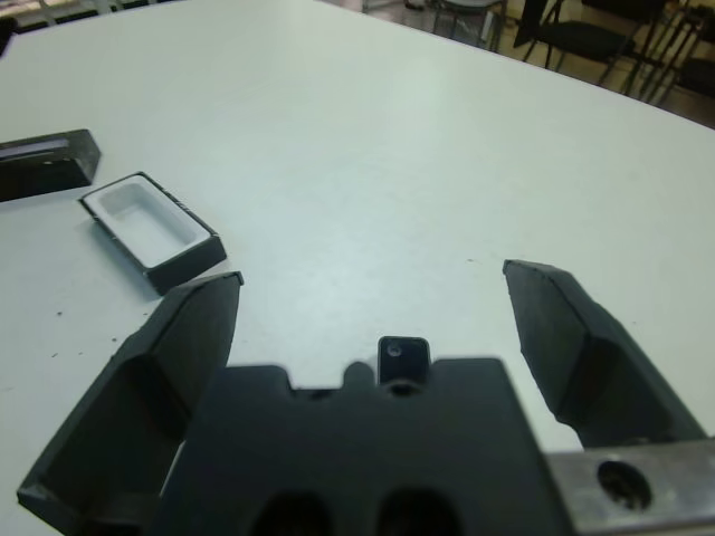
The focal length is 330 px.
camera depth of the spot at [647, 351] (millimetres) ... 198
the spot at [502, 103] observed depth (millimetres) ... 431
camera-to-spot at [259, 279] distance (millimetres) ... 220
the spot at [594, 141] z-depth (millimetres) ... 374
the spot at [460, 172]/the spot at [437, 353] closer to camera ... spot at [437, 353]
